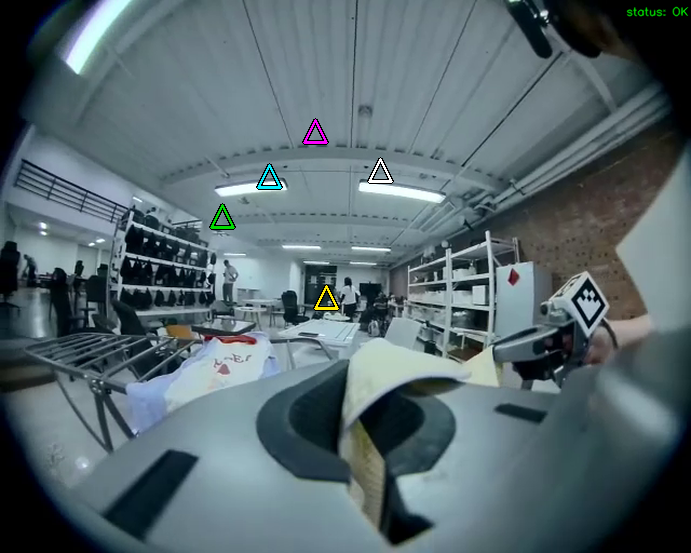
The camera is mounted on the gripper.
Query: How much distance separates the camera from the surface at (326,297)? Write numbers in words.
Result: five hundred sixty-two centimetres
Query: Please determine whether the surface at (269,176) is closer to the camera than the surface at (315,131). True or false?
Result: false
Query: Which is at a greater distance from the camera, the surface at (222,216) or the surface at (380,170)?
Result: the surface at (222,216)
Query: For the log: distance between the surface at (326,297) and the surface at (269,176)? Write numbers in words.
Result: four hundred fifteen centimetres
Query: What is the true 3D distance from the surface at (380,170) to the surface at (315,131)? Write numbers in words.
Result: one hundred six centimetres
